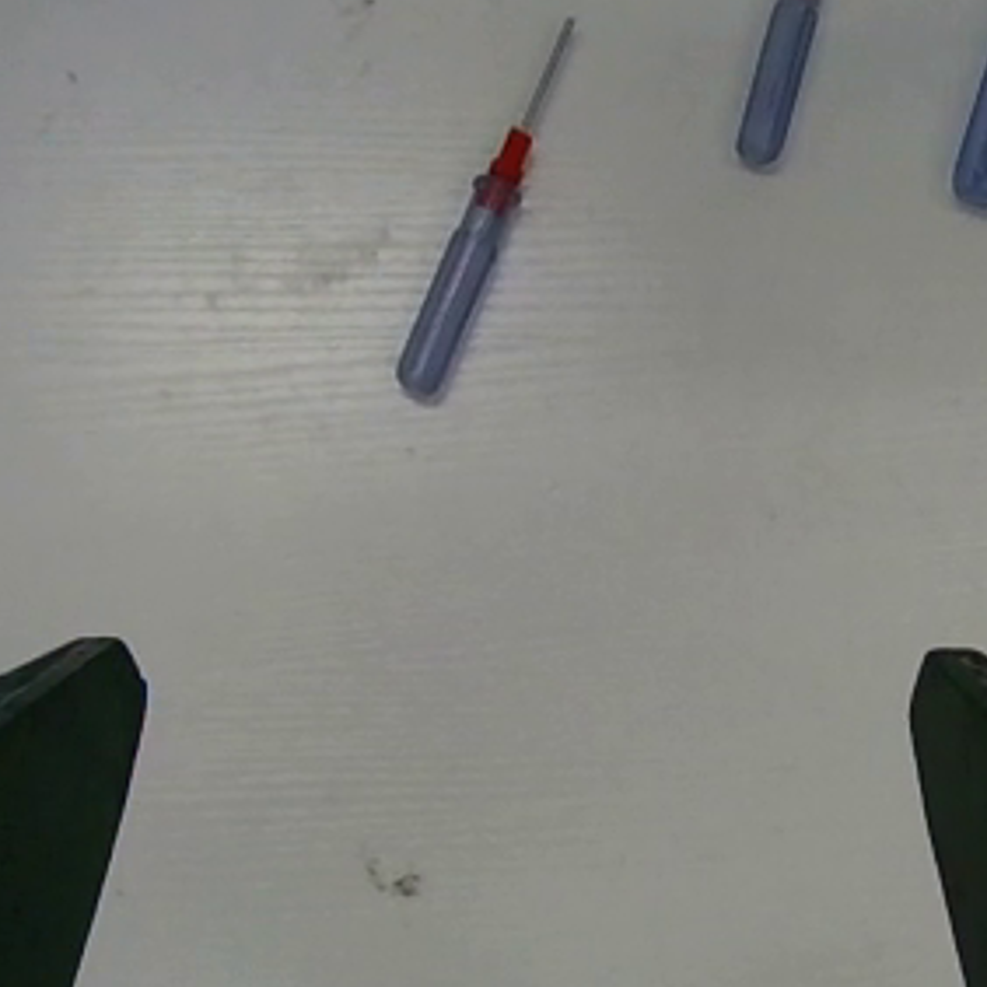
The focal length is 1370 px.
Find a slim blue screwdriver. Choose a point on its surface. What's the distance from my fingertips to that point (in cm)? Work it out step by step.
Where the fingertips would meet: at (523, 674), depth ≈ 14.9 cm
Slim blue screwdriver: at (467, 267), depth ≈ 41.2 cm
Ahead = object depth − fingertip depth = 41.2 − 14.9 = 26.3 cm
Right of the fingertips ≈ -2.7 cm
Down from the fingertips ≈ -9.2 cm
Distance = √(ahead² + right² + down²) = √(26.3² + (-2.7)² + (-9.2)²) = 28.0 cm
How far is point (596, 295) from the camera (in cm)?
42.5
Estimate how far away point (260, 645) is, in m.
0.408
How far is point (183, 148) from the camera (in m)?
0.422
